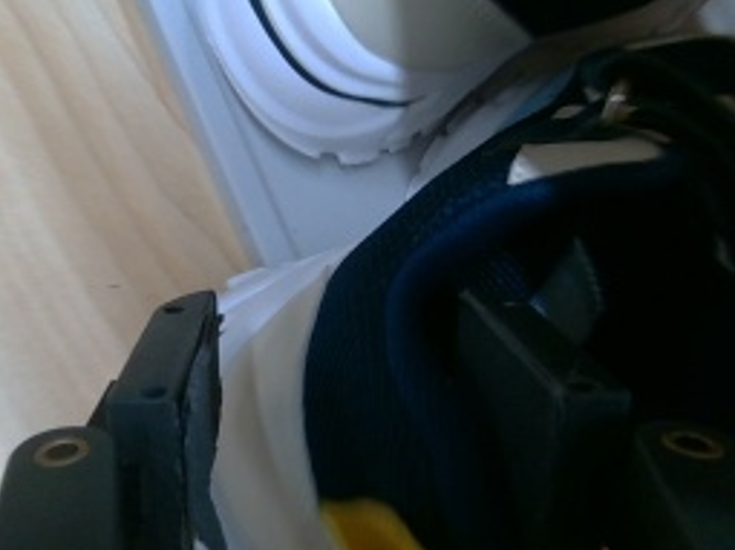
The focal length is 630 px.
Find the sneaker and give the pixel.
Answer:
(358,372)

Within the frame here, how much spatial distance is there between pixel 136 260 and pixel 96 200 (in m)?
0.020

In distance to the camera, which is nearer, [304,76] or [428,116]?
[304,76]

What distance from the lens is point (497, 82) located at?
175mm

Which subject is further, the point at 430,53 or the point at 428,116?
the point at 428,116

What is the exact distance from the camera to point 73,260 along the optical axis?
16.3 cm

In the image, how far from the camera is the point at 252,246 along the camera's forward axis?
0.600 feet

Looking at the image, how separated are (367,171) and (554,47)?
0.212 ft

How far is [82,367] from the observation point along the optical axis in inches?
6.36

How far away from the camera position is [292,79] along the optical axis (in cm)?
16.1

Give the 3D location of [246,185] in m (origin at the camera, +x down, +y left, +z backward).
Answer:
(-0.026, 0.036, -0.182)

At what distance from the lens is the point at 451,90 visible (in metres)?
0.172

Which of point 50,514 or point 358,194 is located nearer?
point 50,514

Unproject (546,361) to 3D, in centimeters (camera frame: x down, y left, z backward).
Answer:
(1.1, -2.1, -8.0)

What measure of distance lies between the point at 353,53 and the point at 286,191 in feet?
0.159

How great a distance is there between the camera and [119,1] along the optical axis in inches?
6.94

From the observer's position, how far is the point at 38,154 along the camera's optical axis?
0.162m

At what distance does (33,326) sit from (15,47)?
0.077 meters
